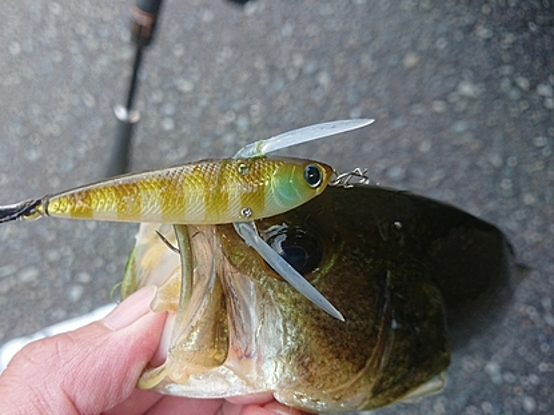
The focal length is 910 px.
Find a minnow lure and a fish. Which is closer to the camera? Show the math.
Minnow lure: pixel (206, 195), depth ≈ 21.9 cm
Fish: pixel (343, 259), depth ≈ 27.6 cm
Compare the depths: 21.9 < 27.6
Closer to the camera: minnow lure
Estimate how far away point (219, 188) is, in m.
0.219
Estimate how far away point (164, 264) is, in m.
0.298
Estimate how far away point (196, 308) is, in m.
0.259
